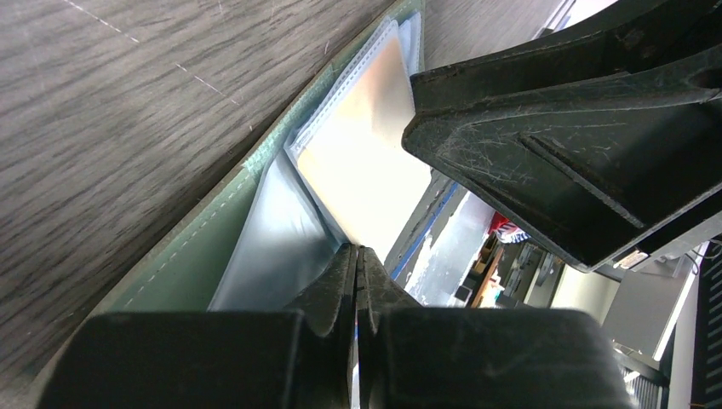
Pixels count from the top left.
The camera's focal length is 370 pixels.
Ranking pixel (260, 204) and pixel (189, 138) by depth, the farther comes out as pixel (260, 204).
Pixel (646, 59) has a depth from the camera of 13.4 centimeters.
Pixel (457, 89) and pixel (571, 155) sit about 4.8 centimeters from each other.
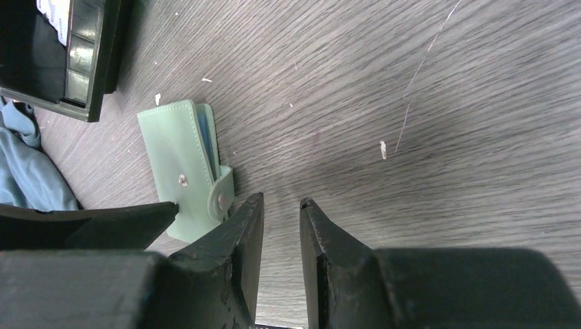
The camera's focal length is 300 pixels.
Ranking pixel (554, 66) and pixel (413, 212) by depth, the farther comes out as pixel (413, 212).
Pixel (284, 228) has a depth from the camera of 18.3 centimeters.
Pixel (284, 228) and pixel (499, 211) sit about 11.1 centimeters from each other.
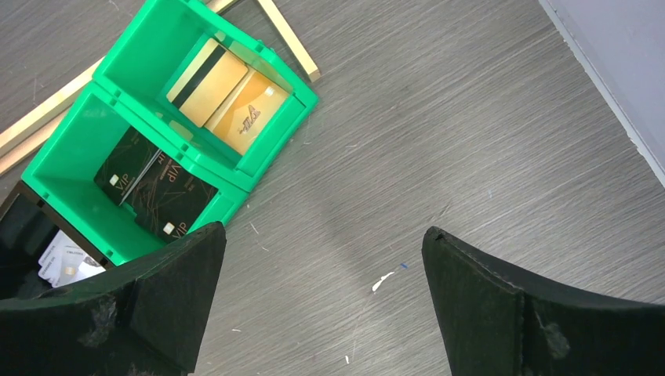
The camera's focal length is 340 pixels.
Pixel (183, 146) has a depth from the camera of 30.6 centimeters.
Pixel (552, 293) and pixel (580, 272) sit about 32.8 centimeters from each other.
